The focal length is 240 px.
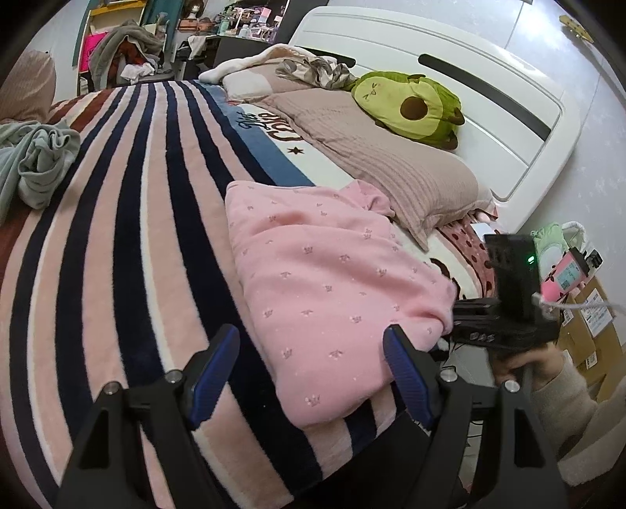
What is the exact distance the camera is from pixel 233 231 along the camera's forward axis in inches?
8.26

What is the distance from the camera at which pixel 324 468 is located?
0.133 m

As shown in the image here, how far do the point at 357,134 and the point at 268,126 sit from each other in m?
0.224

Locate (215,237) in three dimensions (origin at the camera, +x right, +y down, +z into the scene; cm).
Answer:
(-10.0, -2.8, 23.5)

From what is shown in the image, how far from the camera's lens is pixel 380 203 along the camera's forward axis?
0.340 meters

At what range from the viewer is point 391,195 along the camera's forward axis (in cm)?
37.6

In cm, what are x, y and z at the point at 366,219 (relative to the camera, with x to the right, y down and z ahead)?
(5.2, -4.2, 21.9)

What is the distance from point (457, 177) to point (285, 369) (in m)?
0.496

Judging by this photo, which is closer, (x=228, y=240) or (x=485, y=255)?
(x=228, y=240)

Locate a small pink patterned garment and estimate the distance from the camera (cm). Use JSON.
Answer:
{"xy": [325, 282], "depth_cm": 16.6}

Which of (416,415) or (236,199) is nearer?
(416,415)

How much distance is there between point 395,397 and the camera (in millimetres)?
190

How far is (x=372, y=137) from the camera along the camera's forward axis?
1.591 ft

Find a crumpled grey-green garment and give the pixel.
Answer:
(35, 161)

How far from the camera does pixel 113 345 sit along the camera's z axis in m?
0.125

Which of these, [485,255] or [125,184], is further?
[485,255]

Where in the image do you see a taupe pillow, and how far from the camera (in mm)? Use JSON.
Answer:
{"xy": [391, 157], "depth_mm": 401}

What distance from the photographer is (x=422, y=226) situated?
354 millimetres

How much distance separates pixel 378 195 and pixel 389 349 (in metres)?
0.287

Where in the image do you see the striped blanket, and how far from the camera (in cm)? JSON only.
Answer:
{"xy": [117, 235], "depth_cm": 19.1}

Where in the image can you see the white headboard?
(489, 78)

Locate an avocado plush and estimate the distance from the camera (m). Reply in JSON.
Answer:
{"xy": [411, 104], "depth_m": 0.534}

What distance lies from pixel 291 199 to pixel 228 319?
0.131 m
